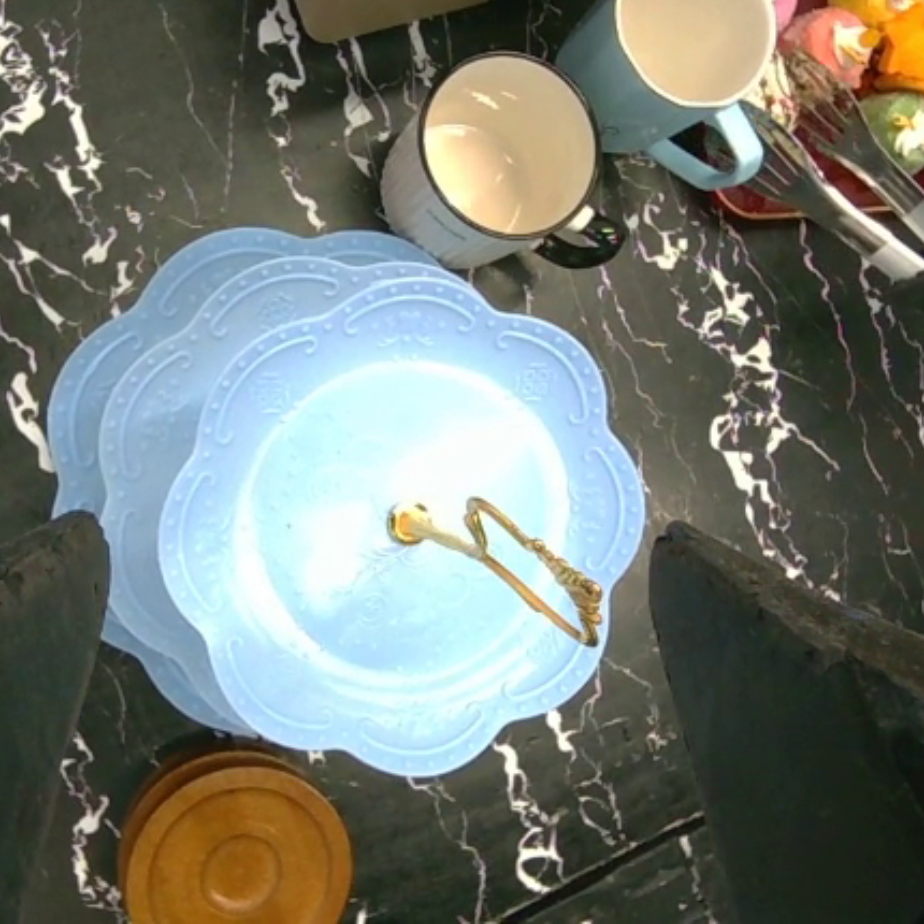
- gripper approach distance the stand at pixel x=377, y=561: 7.4 cm
